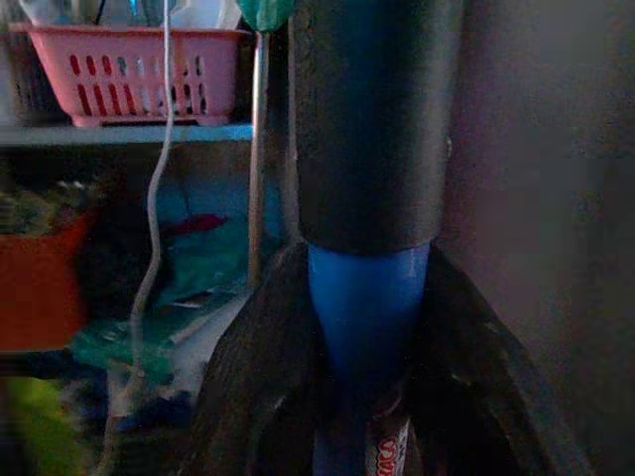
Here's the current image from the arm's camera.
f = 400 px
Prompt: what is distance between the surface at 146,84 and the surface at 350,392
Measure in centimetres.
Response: Roughly 60.2 centimetres.

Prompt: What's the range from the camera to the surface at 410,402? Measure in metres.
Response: 0.077 metres.

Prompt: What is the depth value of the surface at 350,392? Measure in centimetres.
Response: The surface at 350,392 sits about 7.3 centimetres away.

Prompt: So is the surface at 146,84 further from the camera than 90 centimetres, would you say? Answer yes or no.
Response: no

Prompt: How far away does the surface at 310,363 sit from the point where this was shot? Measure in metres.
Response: Roughly 0.061 metres from the viewpoint.

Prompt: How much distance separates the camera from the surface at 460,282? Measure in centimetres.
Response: Depth: 7.2 centimetres.

